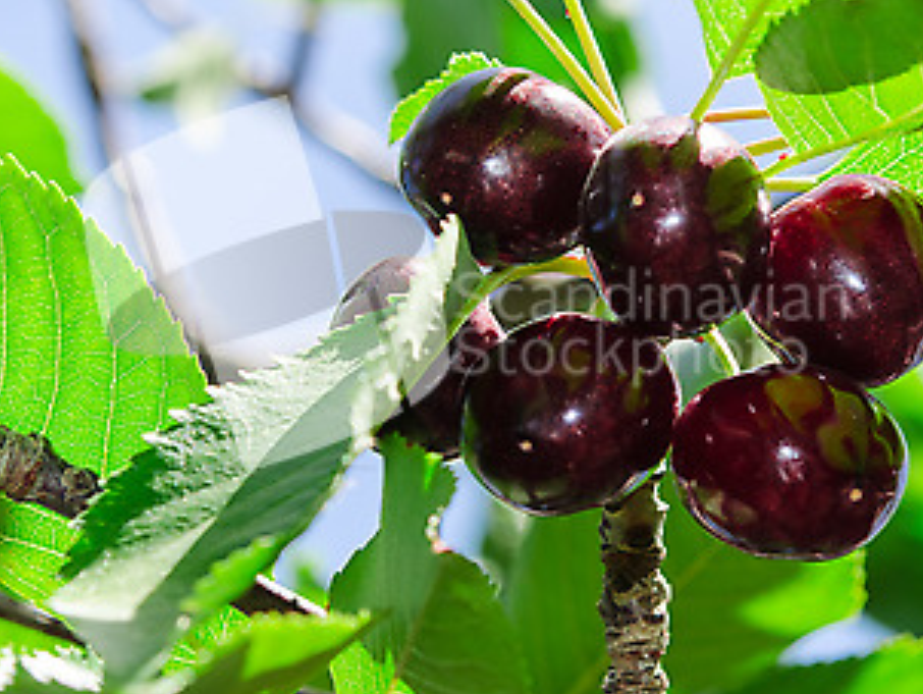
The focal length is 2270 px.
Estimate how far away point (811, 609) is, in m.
0.326
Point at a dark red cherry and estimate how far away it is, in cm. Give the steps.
Pixel: (790, 463)
Edges: (673, 444), (903, 478)
Size in pixels = √((903 − 673)² + (478 − 444)²) = 232 px
Actual size ≈ 2.4 cm
Distance from the camera = focal length × actual size / size in pixels = 2270 × 2.4 / 232 = 23.5 cm
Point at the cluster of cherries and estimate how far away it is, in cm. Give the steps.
Pixel: (658, 288)
Edges: (408, 197), (903, 441)
Size in pixels = √((903 − 408)² + (441 − 197)²) = 552 px
Actual size ≈ 5.7 cm
Distance from the camera = focal length × actual size / size in pixels = 2270 × 5.7 / 552 = 23.4 cm
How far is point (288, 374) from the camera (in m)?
0.217
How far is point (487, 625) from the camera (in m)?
0.221
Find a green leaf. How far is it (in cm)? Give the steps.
Pixel: (249, 469)
Edges: (77, 628), (472, 261)
Size in pixels = √((472 − 77)² + (628 − 261)²) = 539 px
Actual size ≈ 4.8 cm
Distance from the camera = focal length × actual size / size in pixels = 2270 × 4.8 / 539 = 20.2 cm
